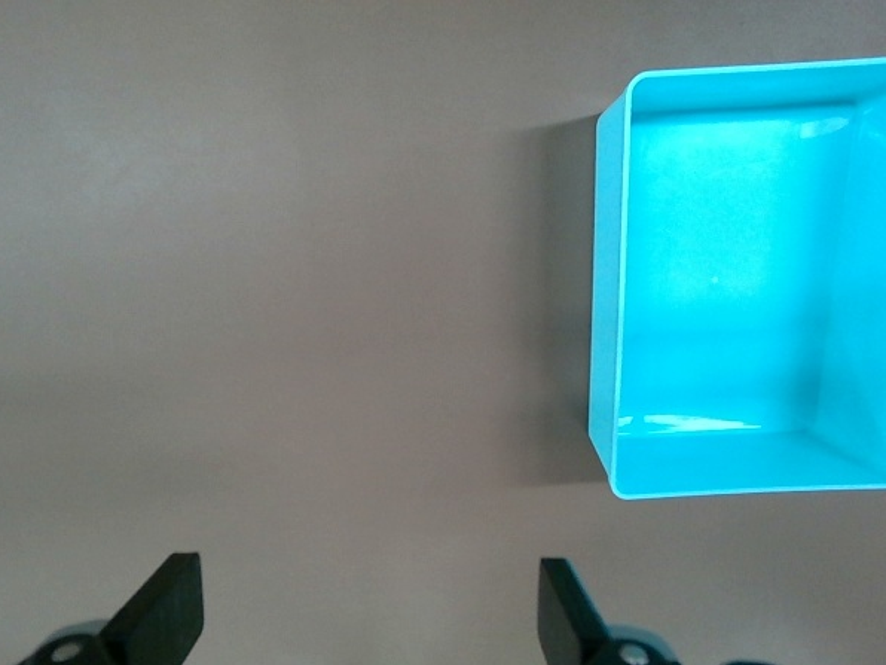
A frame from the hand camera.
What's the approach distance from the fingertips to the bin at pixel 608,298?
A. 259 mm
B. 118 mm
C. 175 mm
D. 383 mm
A
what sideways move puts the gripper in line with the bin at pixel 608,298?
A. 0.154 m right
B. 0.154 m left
A
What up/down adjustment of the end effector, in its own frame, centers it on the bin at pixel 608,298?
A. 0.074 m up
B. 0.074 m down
A
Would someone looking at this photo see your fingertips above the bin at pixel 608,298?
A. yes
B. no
B
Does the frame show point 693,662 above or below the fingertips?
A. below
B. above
A
